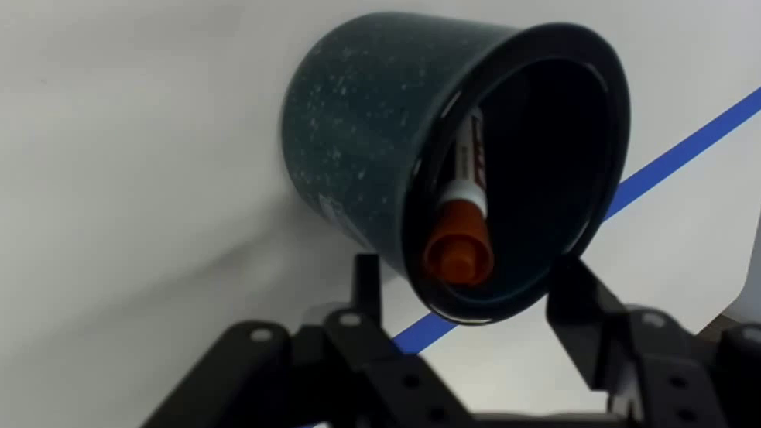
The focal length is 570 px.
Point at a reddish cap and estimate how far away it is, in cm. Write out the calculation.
Position in the image: (458, 260)
Opposite edges: (448, 283), (479, 209)
Size in pixels = √((479 - 448)² + (283 - 209)²) = 80 px
Real size ≈ 2.4 cm
Distance from the camera = focal length · real size / size in pixels = 570 · 2.4 / 80 = 17.1 cm
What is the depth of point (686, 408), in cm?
8.9
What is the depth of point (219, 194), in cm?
22.2
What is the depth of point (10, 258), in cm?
18.9
